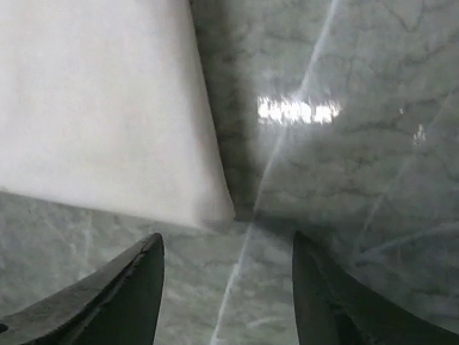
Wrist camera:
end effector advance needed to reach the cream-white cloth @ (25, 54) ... 2.3 inches
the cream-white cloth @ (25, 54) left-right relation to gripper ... left
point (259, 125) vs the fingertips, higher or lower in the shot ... higher
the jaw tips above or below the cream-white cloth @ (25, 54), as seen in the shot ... below
